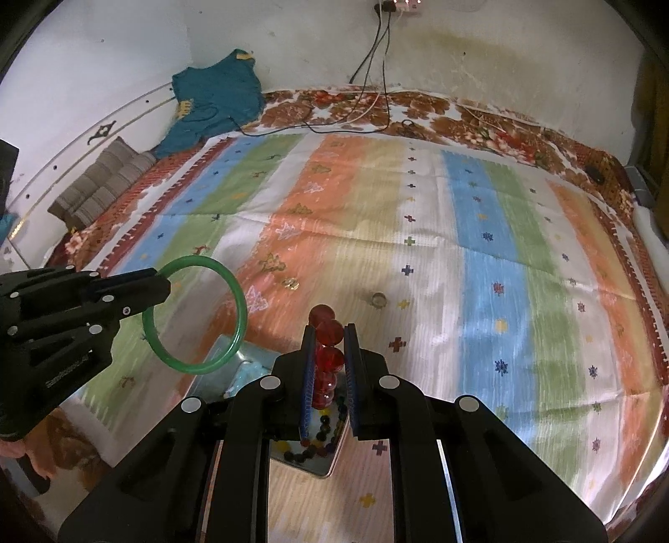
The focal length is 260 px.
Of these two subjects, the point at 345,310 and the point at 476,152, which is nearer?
the point at 345,310

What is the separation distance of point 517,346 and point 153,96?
1396 millimetres

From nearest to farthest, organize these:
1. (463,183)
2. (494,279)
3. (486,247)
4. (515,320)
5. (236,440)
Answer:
(236,440) → (515,320) → (494,279) → (486,247) → (463,183)

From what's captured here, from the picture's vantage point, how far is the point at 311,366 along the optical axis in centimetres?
8.9

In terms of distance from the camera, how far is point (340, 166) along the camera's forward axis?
0.531 meters

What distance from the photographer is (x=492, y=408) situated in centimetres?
21.7

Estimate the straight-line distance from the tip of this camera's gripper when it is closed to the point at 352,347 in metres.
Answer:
0.034

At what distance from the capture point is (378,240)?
382 millimetres

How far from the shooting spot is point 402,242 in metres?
0.375

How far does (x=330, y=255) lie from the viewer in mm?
372

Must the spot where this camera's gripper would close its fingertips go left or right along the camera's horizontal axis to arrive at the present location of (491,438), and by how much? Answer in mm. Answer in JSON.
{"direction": "right", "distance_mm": 41}

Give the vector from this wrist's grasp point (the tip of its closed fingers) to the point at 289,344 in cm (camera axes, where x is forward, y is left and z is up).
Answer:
(16.0, 5.2, -4.7)

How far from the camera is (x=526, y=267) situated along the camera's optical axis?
33.4 cm

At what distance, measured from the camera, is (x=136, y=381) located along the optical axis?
24.0cm

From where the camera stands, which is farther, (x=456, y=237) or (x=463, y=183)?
(x=463, y=183)

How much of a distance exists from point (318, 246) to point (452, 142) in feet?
1.818

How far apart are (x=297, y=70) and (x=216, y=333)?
1.065 metres

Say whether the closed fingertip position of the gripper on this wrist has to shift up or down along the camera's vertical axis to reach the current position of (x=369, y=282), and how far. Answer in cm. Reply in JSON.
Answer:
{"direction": "up", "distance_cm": 2.4}

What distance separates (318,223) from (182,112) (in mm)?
879

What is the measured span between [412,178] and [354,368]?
49.2cm

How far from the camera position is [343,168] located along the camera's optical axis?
523mm

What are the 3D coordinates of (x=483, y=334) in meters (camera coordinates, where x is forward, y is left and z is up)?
(0.277, -0.187, -0.077)

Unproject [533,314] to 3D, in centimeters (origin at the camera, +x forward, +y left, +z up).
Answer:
(28.4, -28.7, -6.0)

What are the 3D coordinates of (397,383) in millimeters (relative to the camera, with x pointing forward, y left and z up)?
(75, -20, -35)

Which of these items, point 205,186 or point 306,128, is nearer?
point 205,186

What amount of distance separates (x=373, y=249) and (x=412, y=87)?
820 millimetres

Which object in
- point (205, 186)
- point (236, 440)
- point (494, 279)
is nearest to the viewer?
point (236, 440)
